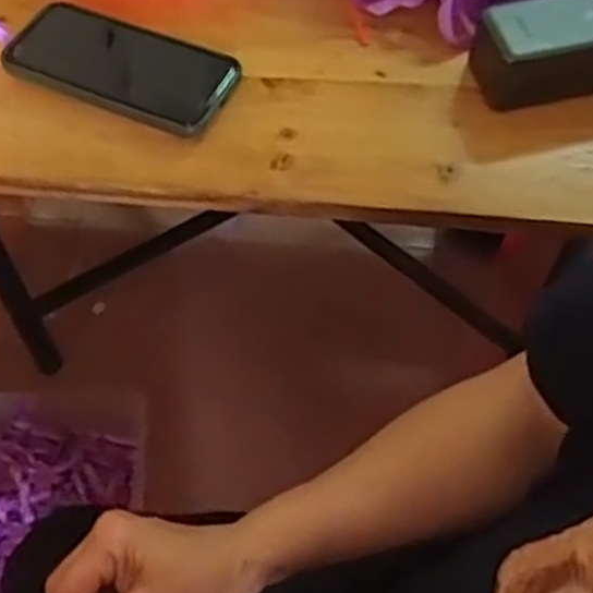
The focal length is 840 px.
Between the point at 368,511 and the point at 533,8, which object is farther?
the point at 533,8

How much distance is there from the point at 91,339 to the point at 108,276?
0.374 ft

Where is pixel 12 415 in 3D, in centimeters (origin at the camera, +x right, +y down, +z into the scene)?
(-39.1, 16.3, 113.2)

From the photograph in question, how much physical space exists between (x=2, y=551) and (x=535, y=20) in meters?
0.874

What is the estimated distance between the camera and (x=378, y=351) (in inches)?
51.43

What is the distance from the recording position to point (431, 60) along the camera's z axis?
1.981 feet

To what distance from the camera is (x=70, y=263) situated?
1292mm

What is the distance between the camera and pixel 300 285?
1.265m

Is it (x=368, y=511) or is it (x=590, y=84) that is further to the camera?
(x=590, y=84)

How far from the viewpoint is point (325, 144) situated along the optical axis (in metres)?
0.560

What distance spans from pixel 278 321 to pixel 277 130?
0.739m

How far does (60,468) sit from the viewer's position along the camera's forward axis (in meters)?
1.103

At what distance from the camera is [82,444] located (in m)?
1.154

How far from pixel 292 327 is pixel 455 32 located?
2.396 feet

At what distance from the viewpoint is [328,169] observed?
1.805ft

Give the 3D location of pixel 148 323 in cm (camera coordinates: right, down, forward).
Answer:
(-23.3, 4.0, 129.8)

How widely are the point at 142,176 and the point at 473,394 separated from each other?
245 millimetres

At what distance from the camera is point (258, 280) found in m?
1.274

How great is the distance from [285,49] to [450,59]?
118 mm

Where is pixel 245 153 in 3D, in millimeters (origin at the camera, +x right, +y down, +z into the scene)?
(-35, -97, 558)
